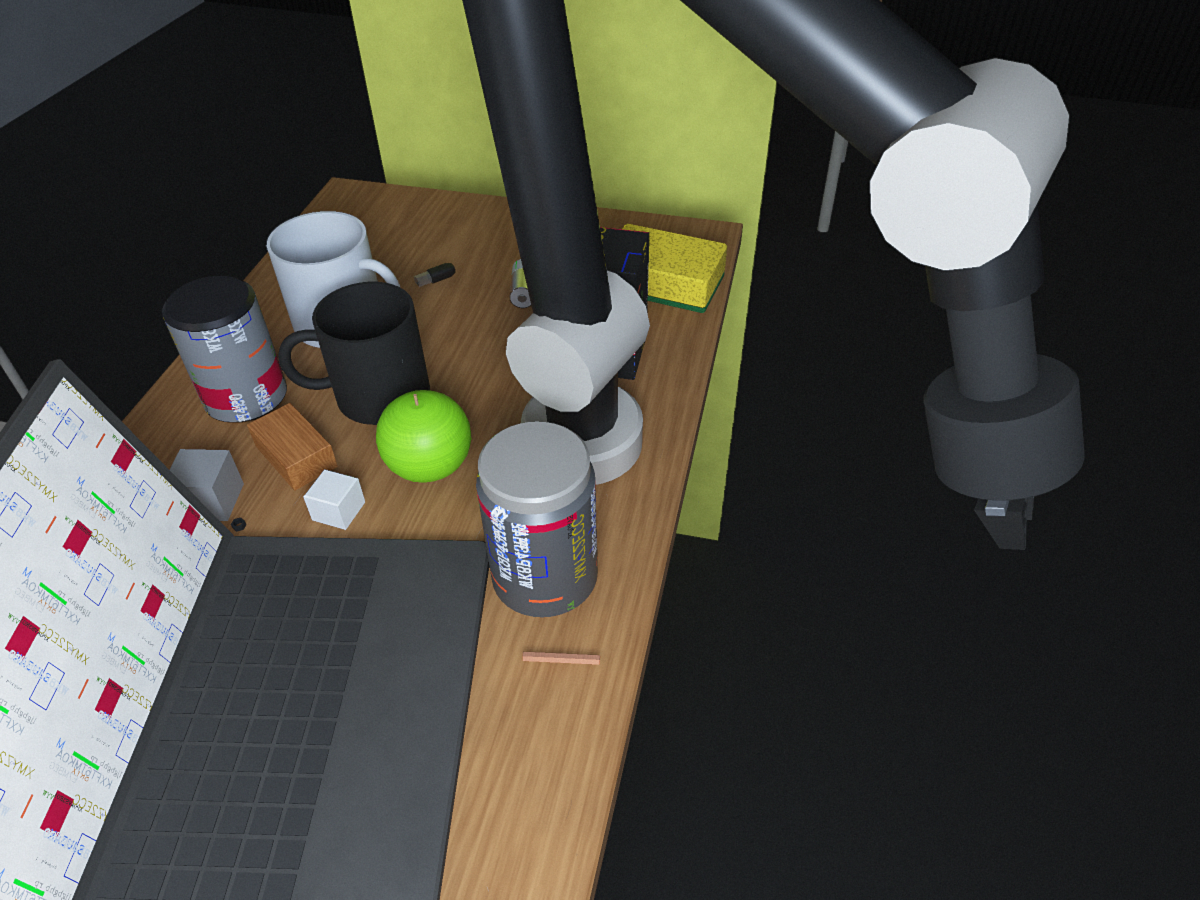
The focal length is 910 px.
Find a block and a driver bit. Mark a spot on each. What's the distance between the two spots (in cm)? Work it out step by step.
Block: pixel (210, 478), depth ≈ 70.1 cm
Driver bit: pixel (561, 658), depth ≈ 62.5 cm
Gap across the image ≈ 30.1 cm
Depth gap = 70.1 - 62.5 = 7.6 cm
Total distance = √(gap across the image² + depth gap²) = √(30.1² + 7.6²) = 31.0 cm
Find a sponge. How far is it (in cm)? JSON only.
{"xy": [683, 269], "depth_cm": 89.0}
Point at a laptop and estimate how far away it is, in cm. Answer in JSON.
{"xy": [214, 684], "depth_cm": 60.7}
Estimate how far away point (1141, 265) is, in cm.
224.6
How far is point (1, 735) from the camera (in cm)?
48.6
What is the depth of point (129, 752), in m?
0.56
